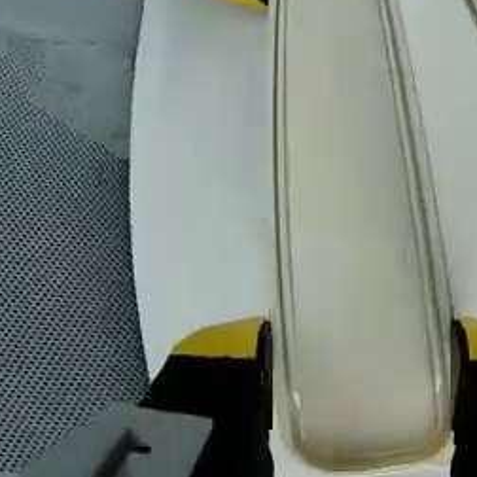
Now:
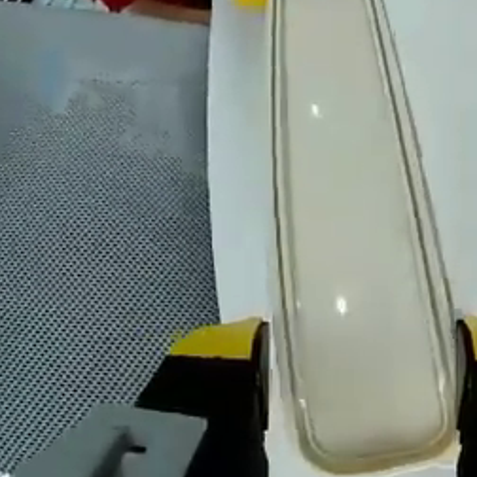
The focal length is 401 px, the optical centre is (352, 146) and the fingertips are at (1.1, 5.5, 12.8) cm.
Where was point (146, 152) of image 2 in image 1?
[70, 123]
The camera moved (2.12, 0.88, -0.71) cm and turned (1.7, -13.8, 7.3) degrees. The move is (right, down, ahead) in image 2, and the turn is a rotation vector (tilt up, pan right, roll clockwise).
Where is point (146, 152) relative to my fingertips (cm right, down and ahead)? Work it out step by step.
Match in image 1: (70, 123)
Lens distortion: too large to triangulate
Depth by eye ≈ 28.1 cm
Right of the camera ≈ -15.9 cm
Down from the camera ≈ 0.4 cm
Offset = (right, down, depth) - fingertips = (-15.9, 0.4, 28.1) - (1.1, 5.5, 12.8) = (-17.0, -5.1, 15.3) cm
Between the fingers? no
